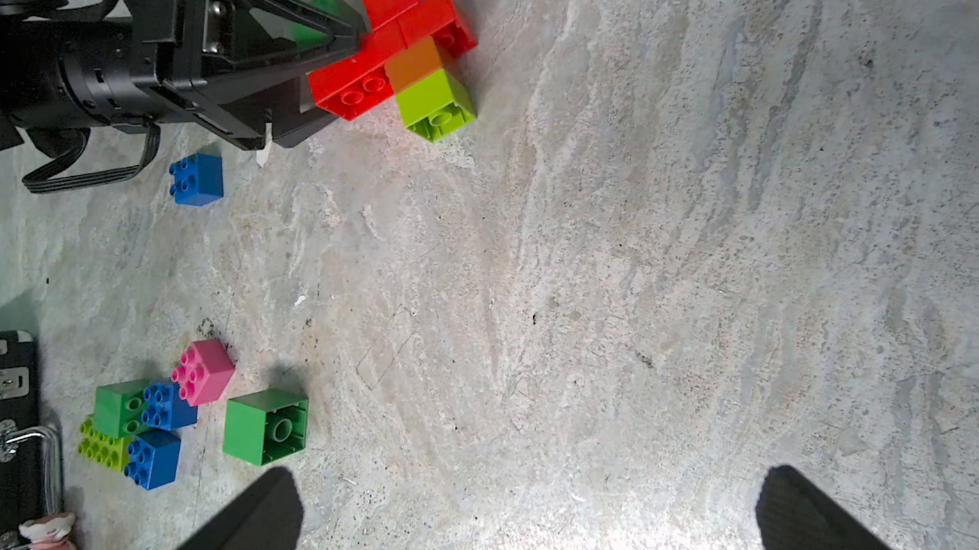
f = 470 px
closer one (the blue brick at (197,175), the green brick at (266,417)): The green brick.
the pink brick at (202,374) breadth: 1.6 inches.
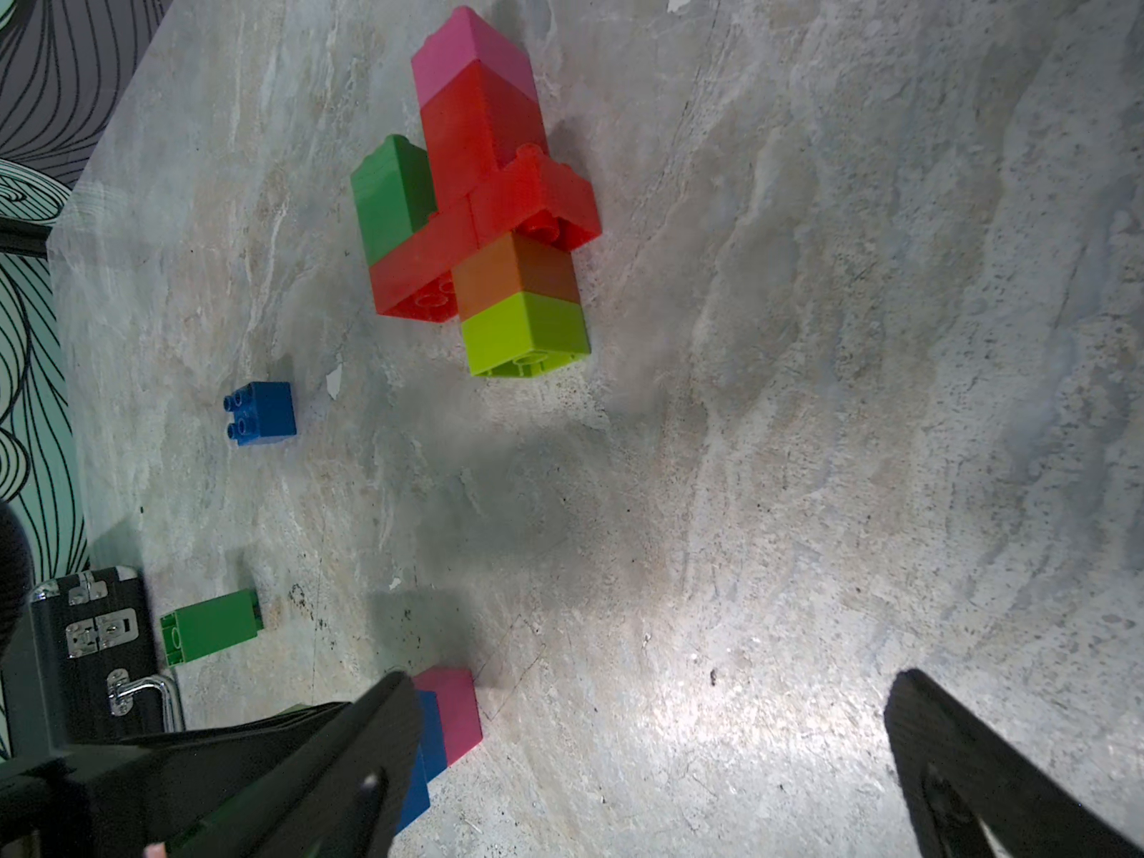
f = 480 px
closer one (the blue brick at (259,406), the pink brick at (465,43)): The pink brick.
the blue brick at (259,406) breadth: 1.4 inches.
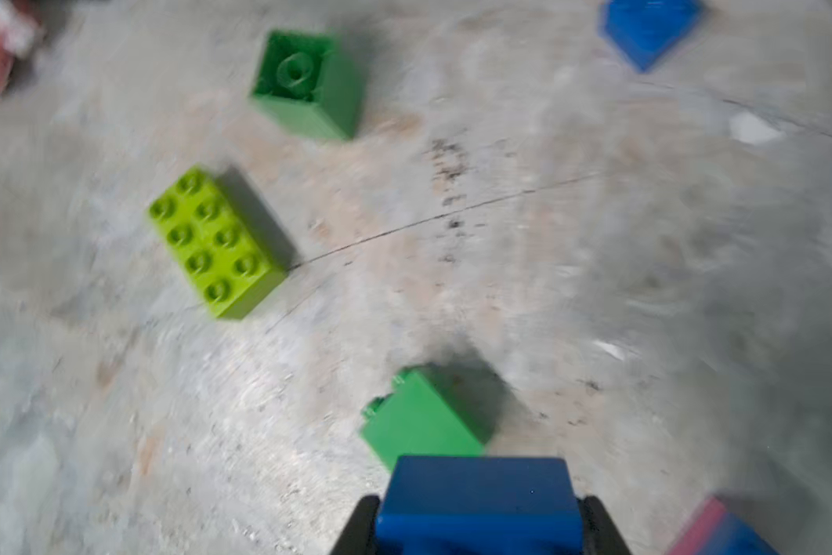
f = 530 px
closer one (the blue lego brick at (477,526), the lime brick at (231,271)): The blue lego brick.
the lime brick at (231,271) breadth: 1.3 inches.
